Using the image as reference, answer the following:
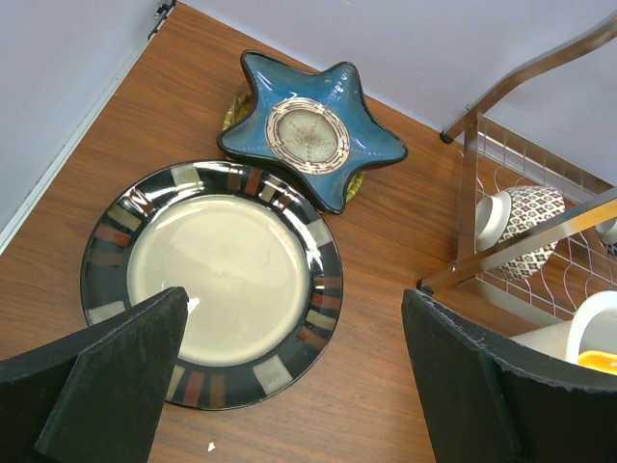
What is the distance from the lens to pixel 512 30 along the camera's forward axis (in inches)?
17.31

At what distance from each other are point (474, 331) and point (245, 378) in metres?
0.250

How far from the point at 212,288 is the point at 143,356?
232 millimetres

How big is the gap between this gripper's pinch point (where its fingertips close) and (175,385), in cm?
19.4

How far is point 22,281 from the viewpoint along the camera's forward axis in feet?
1.031

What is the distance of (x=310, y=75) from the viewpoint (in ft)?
1.486

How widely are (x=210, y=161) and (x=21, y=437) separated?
0.318 meters

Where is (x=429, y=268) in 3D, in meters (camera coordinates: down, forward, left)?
(0.044, 0.481, -0.147)

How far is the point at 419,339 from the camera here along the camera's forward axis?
0.409 feet

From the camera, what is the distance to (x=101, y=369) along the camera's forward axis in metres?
0.087

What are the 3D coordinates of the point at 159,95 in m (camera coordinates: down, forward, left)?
(-0.160, 0.430, 0.179)

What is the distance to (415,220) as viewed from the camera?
50.3 cm

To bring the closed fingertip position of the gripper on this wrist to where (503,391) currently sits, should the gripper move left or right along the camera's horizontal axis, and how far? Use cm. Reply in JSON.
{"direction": "right", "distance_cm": 4.4}

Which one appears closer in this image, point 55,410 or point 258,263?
point 55,410

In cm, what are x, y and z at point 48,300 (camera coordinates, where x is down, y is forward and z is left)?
(5.6, 31.6, 22.6)

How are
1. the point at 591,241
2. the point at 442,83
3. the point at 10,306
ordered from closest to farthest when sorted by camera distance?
the point at 10,306 < the point at 442,83 < the point at 591,241

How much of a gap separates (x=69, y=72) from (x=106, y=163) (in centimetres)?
9.0

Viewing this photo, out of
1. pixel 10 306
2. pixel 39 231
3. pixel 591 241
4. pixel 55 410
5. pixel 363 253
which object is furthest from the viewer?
pixel 591 241

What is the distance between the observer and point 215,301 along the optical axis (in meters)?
0.332

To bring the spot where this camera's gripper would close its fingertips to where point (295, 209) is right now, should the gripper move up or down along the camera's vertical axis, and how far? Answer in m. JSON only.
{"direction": "up", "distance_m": 0.049}

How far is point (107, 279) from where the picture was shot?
0.980 ft

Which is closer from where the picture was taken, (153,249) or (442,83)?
(153,249)

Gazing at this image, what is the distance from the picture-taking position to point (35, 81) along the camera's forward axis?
319mm

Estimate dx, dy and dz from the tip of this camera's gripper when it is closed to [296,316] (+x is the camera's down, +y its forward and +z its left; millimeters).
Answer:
(52, 200, 9)

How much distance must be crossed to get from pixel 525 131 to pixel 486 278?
26.2cm

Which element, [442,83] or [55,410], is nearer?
[55,410]

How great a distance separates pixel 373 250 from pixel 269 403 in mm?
211
